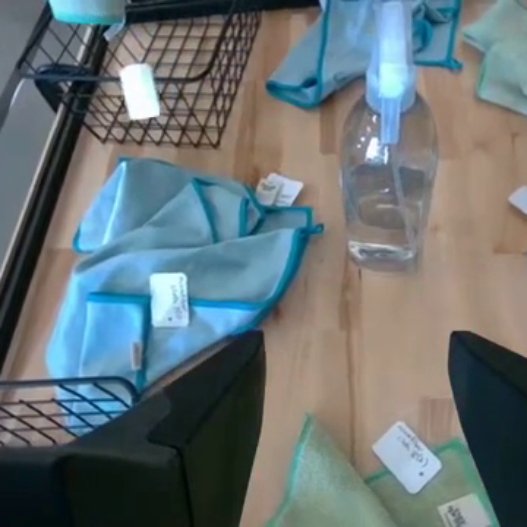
<question>Tell me whether the white tag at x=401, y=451 needs to go down or up in the image to reach the bottle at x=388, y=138.</question>
<answer>Up.</answer>
<question>Is the bottle to the left of the robot's fingers?</question>
<answer>No.</answer>
<question>jaws left of the white tag?</question>
<answer>Yes.</answer>
